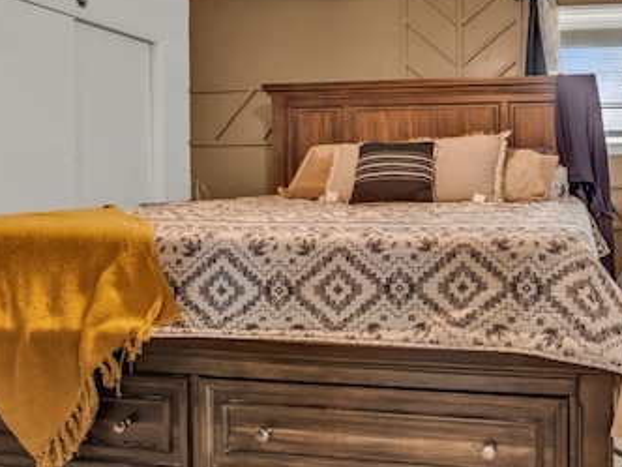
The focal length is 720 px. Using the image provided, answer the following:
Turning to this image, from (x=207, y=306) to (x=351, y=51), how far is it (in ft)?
11.2

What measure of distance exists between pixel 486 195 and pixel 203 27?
104 inches

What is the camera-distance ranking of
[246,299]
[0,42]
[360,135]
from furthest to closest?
1. [360,135]
2. [0,42]
3. [246,299]

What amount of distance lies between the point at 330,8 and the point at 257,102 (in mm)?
830

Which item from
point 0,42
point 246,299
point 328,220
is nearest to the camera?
point 246,299

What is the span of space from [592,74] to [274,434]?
11.2 feet

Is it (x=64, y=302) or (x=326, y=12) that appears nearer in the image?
(x=64, y=302)

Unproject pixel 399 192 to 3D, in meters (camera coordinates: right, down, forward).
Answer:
(0.46, -0.21, 3.71)

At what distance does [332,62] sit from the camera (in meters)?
4.97

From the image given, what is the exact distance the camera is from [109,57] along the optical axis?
185 inches

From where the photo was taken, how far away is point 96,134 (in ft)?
15.1

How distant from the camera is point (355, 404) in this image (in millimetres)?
1767

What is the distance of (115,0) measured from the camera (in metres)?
4.57

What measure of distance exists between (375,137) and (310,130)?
44cm

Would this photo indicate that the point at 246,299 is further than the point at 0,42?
No

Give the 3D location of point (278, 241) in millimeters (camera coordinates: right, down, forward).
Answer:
(-83, 19, 1866)

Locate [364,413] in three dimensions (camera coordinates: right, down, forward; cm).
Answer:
(13, 44, 176)

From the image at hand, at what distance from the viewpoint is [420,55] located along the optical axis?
15.7 feet

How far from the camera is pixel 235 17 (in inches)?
204

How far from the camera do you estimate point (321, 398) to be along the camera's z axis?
70.5 inches

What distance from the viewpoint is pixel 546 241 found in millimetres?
1708

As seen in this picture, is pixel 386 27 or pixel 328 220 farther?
pixel 386 27

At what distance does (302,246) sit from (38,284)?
69 centimetres
